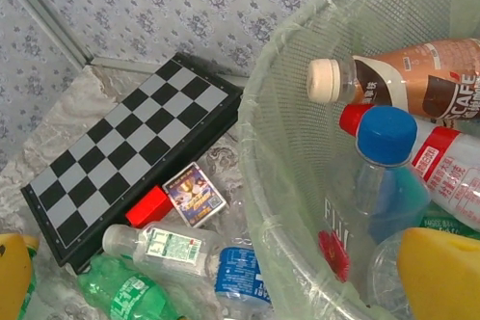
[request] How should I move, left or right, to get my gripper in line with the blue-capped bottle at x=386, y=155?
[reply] It's right for the blue-capped bottle at x=386, y=155.
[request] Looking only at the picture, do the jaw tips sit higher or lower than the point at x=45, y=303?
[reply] The jaw tips are higher in the picture.
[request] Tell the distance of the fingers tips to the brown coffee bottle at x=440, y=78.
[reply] Roughly 22.6 cm.
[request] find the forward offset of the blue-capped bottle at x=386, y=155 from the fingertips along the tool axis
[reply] Close to 11.0 cm.
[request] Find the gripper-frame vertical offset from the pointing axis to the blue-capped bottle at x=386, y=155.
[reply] It's 4.3 cm down.
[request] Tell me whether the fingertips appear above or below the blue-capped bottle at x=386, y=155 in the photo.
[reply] The fingertips appear below the blue-capped bottle at x=386, y=155 in the photo.
